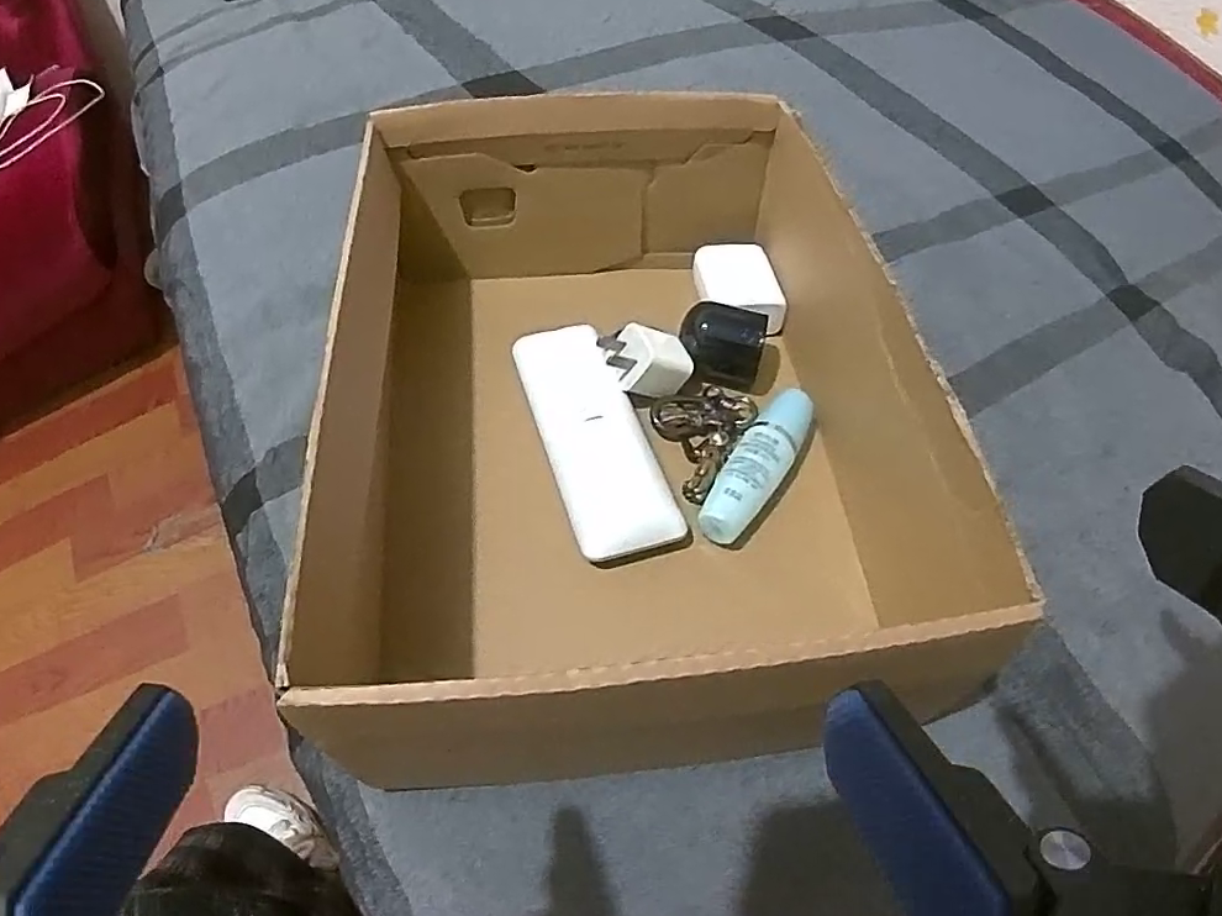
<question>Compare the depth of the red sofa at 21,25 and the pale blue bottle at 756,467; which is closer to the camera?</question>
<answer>the pale blue bottle</answer>
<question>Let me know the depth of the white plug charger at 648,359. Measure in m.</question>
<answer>around 0.346 m</answer>
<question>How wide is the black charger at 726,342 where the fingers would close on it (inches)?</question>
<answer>around 1.7 in</answer>
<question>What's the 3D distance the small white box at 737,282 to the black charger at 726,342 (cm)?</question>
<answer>around 5.5 cm</answer>
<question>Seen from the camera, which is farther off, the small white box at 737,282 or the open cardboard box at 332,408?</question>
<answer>the small white box</answer>
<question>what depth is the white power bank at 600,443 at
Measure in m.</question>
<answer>around 0.337 m</answer>
